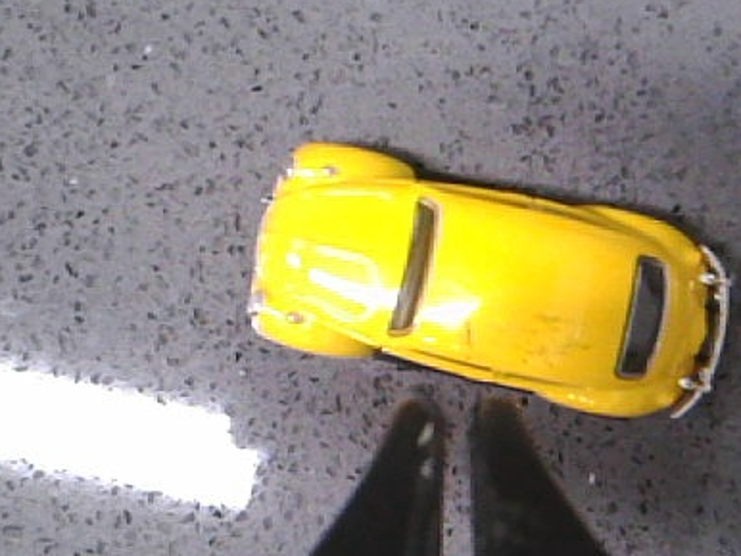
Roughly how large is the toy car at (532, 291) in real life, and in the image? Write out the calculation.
Physical size ~ 11.2 cm
Endpoints: (259, 233), (724, 333)
Apparent size = sqrt((724 - 259)**2 + (333 - 233)**2) = 476 px
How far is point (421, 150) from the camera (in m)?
0.238
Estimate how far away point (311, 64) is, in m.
0.239
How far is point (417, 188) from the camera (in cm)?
20.8
